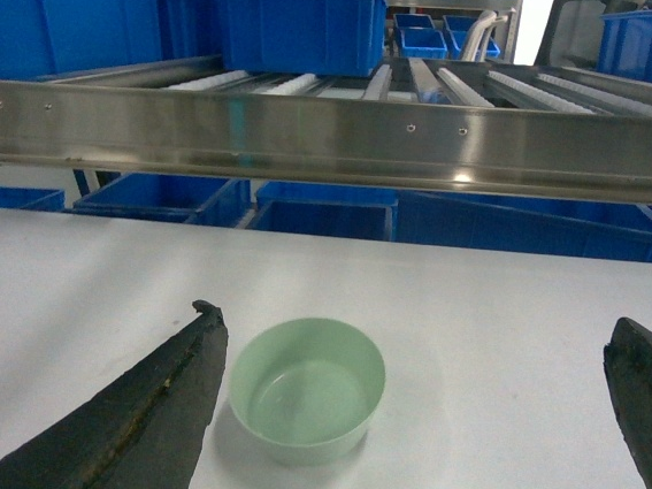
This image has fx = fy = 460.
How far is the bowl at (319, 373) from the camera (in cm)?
35.4
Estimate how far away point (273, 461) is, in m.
0.335
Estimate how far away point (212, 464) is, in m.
0.331
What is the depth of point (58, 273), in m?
0.512
